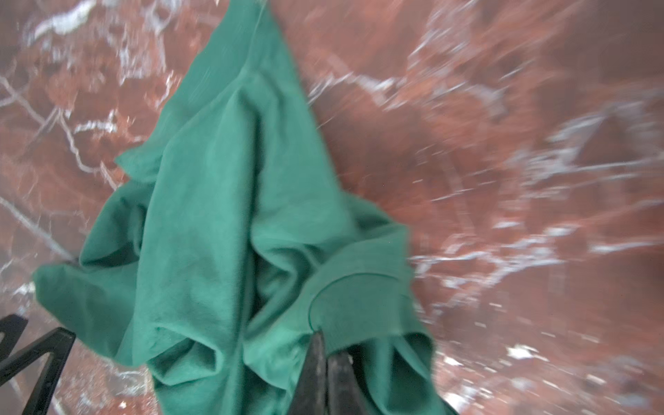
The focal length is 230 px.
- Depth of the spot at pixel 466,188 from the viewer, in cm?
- around 18.4cm
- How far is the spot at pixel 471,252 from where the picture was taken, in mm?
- around 185mm
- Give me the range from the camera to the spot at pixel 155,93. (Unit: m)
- around 0.231m
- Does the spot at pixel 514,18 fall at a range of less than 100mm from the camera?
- no
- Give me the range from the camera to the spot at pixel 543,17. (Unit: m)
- around 0.173m
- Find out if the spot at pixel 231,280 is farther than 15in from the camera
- no
